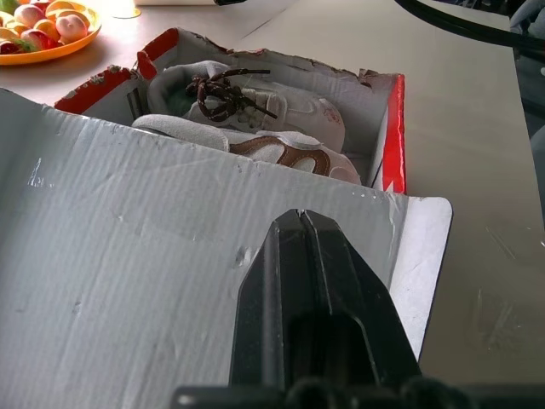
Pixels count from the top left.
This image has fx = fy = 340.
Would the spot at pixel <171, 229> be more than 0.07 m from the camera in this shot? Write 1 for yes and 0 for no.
1
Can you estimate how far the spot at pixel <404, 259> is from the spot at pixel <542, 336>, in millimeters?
approx 142 mm
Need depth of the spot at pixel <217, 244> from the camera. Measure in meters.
Around 0.126 m.
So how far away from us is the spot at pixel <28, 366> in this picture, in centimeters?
About 11.4 cm.
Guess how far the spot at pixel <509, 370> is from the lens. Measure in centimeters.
Estimated at 17.6 cm.
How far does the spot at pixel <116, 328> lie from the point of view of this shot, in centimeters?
I'd estimate 11.7 cm.
